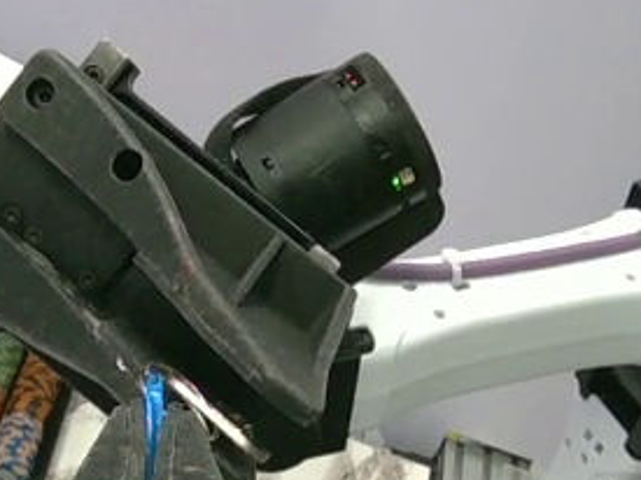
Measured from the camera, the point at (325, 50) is 80 cm away.
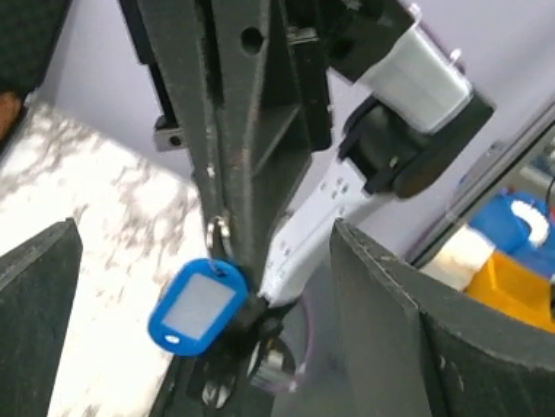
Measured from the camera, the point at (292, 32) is 22 cm away.
